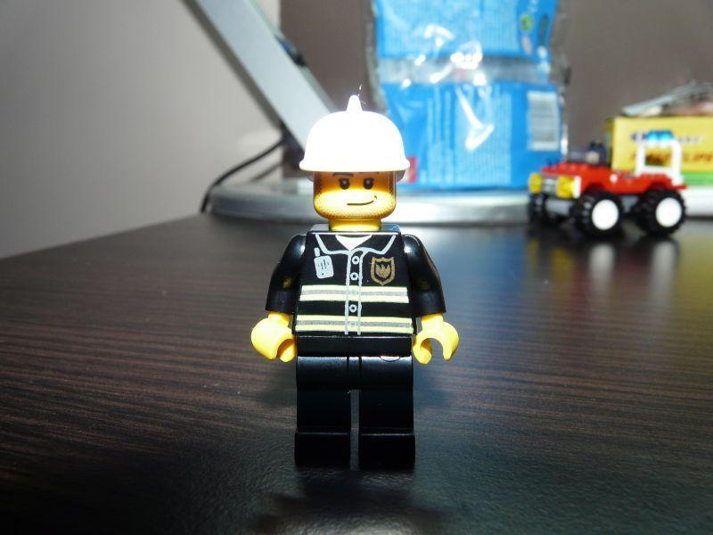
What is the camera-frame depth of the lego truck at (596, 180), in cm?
29.4
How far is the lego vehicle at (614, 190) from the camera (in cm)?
29.4
